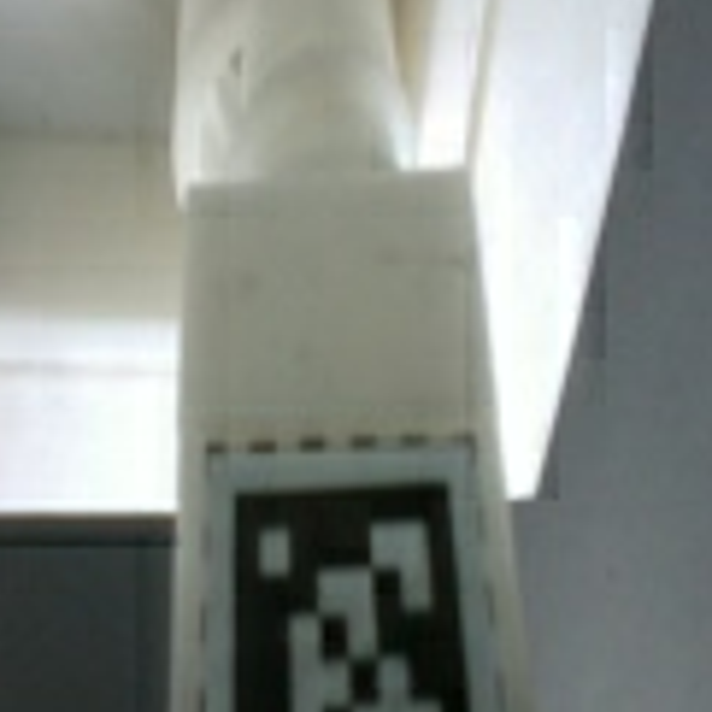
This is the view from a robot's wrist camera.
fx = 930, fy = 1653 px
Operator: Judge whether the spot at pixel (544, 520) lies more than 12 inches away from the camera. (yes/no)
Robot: no
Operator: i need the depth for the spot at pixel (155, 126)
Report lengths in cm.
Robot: about 16 centimetres
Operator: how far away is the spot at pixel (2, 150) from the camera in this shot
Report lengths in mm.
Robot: about 158 millimetres
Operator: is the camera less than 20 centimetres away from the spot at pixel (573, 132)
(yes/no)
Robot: yes
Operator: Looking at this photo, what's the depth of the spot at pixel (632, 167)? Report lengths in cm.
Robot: about 18 centimetres
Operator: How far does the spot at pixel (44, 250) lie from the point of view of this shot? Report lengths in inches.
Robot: about 6 inches
